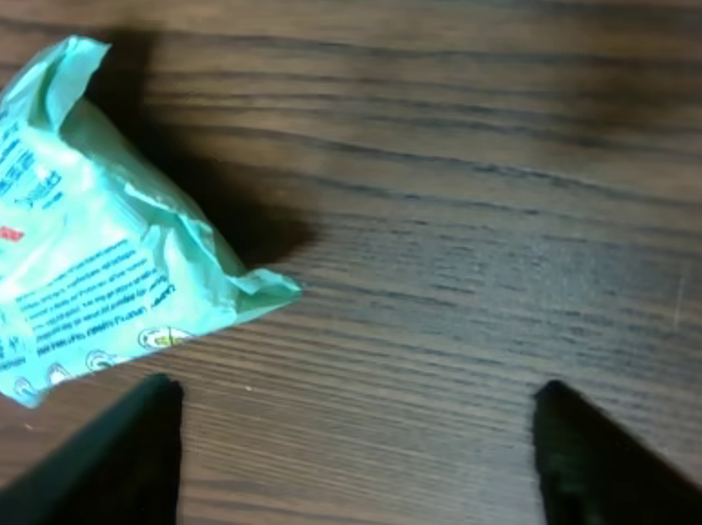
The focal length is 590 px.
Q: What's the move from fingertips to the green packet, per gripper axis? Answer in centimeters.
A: 7.1 left / 0.2 up / 4.3 forward
